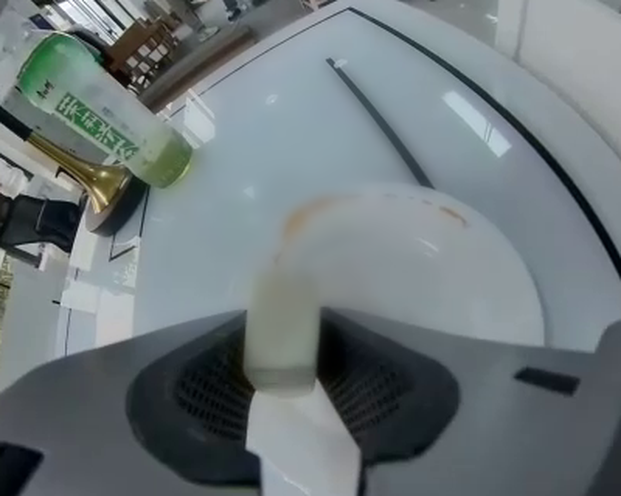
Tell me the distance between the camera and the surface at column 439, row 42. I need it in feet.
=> 0.5
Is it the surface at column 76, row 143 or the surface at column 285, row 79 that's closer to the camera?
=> surface at column 285, row 79
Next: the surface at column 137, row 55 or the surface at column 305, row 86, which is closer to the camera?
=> surface at column 305, row 86
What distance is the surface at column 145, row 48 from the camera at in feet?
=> 6.7
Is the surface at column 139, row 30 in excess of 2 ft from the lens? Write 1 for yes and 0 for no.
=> 1
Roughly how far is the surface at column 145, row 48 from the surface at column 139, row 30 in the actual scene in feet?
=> 1.0
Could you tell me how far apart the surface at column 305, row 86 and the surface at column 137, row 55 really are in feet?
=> 13.2
